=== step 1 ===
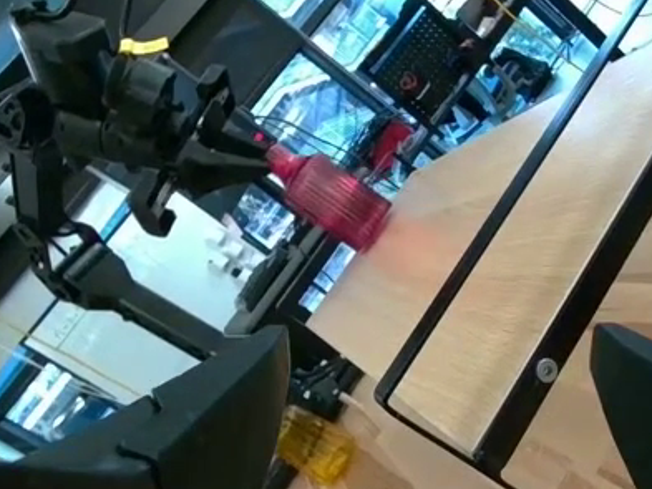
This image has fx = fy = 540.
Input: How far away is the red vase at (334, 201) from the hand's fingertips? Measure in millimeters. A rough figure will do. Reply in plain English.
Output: The red vase at (334, 201) sits 406 millimetres from the gripper's fingertips.
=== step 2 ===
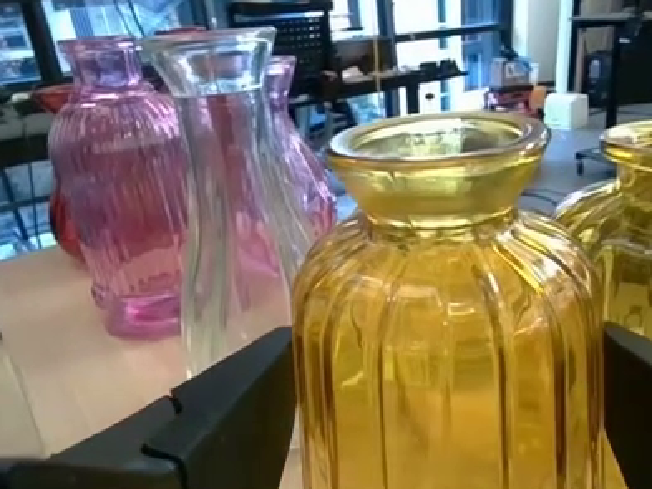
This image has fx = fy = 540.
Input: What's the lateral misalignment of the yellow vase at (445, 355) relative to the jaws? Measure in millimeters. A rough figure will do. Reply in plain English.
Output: Measured left/right from the fingertips, the yellow vase at (445, 355) sits 3 millimetres to the left.
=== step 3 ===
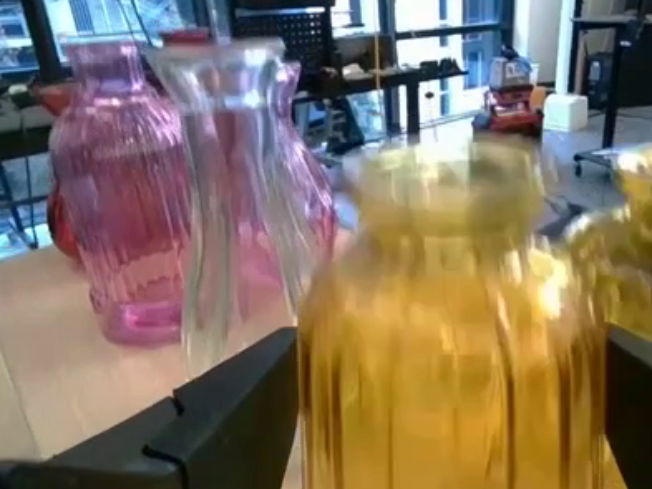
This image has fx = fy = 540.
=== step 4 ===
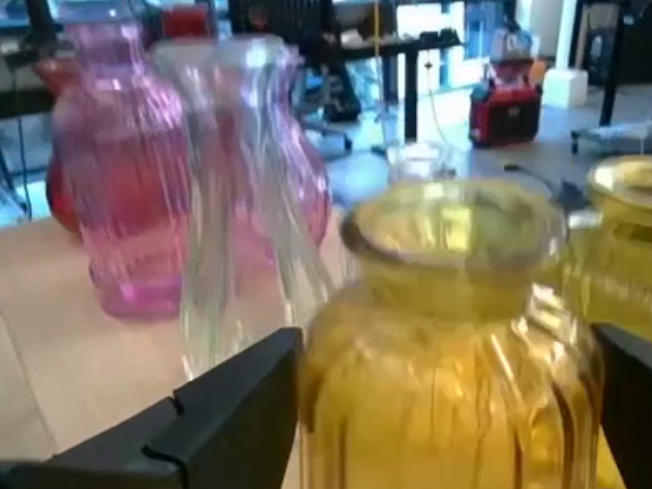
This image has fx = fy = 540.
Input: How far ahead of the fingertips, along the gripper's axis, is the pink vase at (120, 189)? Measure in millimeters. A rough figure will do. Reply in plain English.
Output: In the gripper's forward direction, the gap from the tips to the pink vase at (120, 189) measures 128 millimetres.
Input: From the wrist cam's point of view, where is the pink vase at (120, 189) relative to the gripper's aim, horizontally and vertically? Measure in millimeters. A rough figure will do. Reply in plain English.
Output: Aligning the claw with the pink vase at (120, 189) in the gripper's own frame takes 128 millimetres to the left and 2 millimetres up.
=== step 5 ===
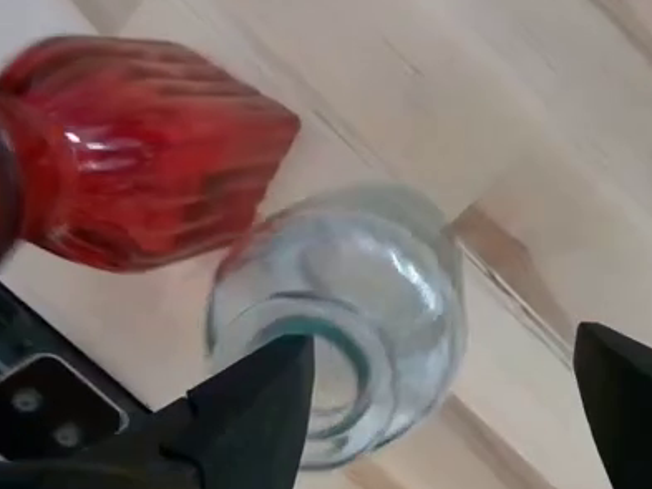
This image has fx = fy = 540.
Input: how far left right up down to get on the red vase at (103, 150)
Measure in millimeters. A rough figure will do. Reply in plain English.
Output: The alignment correction needed for the red vase at (103, 150) in the end effector's frame is 70 millimetres to the left and 38 millimetres up.
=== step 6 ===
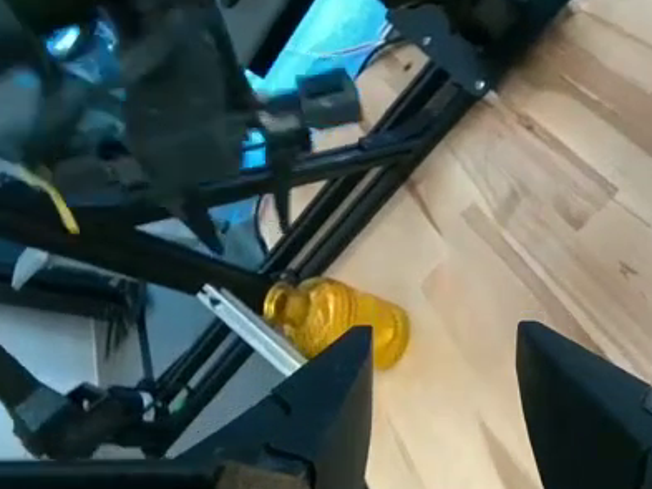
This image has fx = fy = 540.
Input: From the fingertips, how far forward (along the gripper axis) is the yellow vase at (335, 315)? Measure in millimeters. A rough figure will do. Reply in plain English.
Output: In the gripper's forward direction, the gap from the tips to the yellow vase at (335, 315) measures 285 millimetres.
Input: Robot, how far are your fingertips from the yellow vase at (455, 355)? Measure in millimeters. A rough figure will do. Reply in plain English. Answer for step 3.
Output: Distance from the claw tips to the yellow vase at (455, 355) is estimated at 29 millimetres.
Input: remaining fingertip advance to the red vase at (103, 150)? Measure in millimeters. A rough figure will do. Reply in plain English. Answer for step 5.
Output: The forward distance from the fingertips along the tool axis to the red vase at (103, 150) is 14 millimetres.
